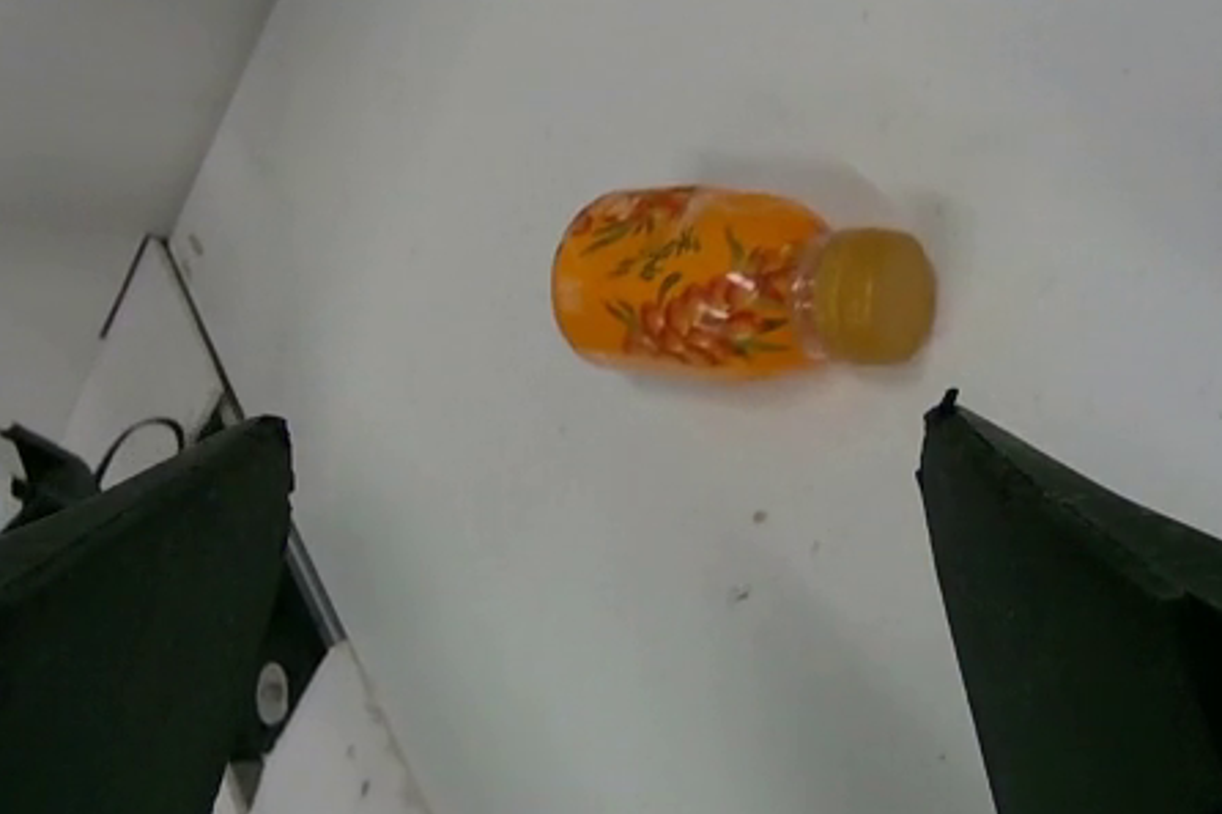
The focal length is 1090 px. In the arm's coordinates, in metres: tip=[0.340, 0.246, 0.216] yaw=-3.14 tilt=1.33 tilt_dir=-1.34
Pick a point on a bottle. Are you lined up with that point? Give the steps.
Bottle: at (678, 280)
Spot straight below the gripper: (1121, 553)
Offset right in the image ≈ -0.095 m
Offset up in the image ≈ 0.084 m
Image right, in the arm's axes = (cos(yaw), sin(yaw)) = (cos(-3.14), sin(-3.14)) = (-1.000, -0.002)
Image up, in the arm's axes = (-sin(yaw), cos(yaw)) = (0.002, -1.000)
Move = offset right × image right + offset up × image up = -0.095 × (-1.000, -0.002) + 0.084 × (0.002, -1.000) = (0.095, -0.084) m
New position = tip + move = (0.340, 0.246) + (0.095, -0.084) = (0.435, 0.162) m
Distance to move = √(0.095² + (-0.084)²) = 0.127 m
Lined up (within 0.02 m)? 0.127 ≥ 0.02, so no
